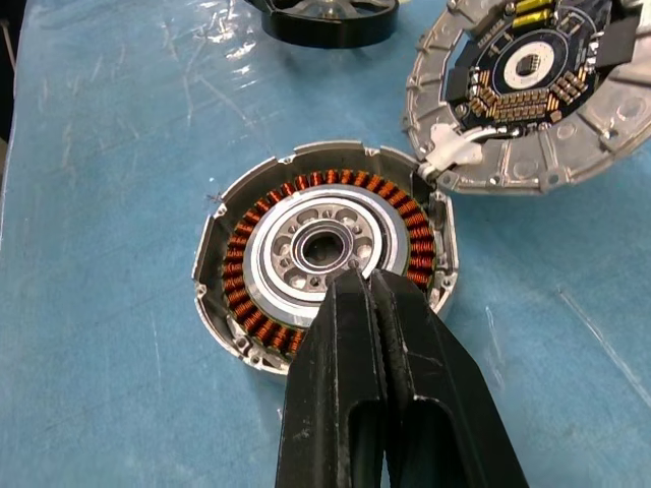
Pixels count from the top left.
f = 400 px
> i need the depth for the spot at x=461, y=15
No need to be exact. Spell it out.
fifteen centimetres
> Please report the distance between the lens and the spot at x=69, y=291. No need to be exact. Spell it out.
twenty centimetres
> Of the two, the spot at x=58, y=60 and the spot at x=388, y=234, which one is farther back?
the spot at x=58, y=60
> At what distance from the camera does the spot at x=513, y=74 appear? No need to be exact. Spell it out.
fourteen centimetres
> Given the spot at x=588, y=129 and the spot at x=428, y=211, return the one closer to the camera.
the spot at x=588, y=129
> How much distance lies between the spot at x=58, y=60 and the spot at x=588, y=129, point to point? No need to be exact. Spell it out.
thirty-nine centimetres
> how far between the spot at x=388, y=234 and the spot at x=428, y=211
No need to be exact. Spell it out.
two centimetres
